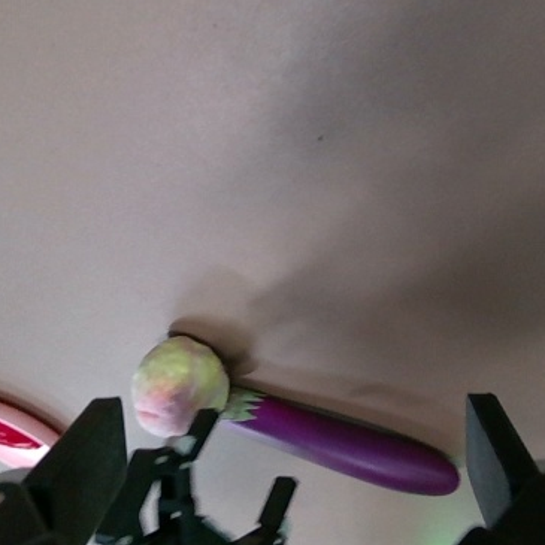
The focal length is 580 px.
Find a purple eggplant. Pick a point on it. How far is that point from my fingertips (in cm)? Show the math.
Where the fingertips would meet: pixel (295, 403), depth ≈ 16.4 cm
Purple eggplant: pixel (368, 453), depth ≈ 46.3 cm
Forward = object depth - fingertip depth = 46.3 - 16.4 = 29.9 cm
Right of the fingertips ≈ 3.9 cm
Down from the fingertips ≈ 14.9 cm
Straight-line distance = sqrt(forward^2 + right^2 + down^2) = sqrt(29.9^2 + 3.9^2 + 14.9^2) = 33.6 cm
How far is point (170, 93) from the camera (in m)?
0.32
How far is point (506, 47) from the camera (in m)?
0.24
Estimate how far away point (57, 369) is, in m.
0.63
